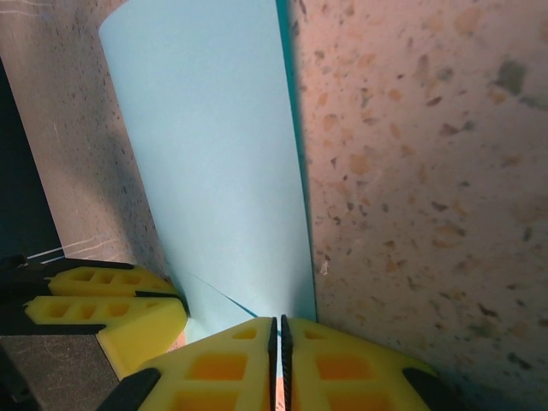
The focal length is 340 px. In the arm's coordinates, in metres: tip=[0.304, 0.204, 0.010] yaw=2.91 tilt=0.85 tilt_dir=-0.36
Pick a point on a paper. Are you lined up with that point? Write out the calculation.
Paper: pixel (214, 154)
Going straight down, the gripper lands at: (293, 324)
Offset right in the image ≈ -0.034 m
Offset up in the image ≈ 0.044 m
Image right, in the arm's axes = (cos(yaw), sin(yaw)) = (cos(2.91), sin(2.91)) = (-0.973, 0.230)
Image up, in the arm's axes = (-sin(yaw), cos(yaw)) = (-0.230, -0.973)
Move = offset right · image right + offset up · image up = -0.034 · (-0.973, 0.230) + 0.044 · (-0.230, -0.973) = (0.023, -0.051) m
New position = tip + move = (0.304, 0.204) + (0.023, -0.051) = (0.327, 0.153) m
Length of the move = √(0.023² + (-0.051)²) = 0.056 m
Lined up (within 0.02 m)? 0.056 ≥ 0.02, so no
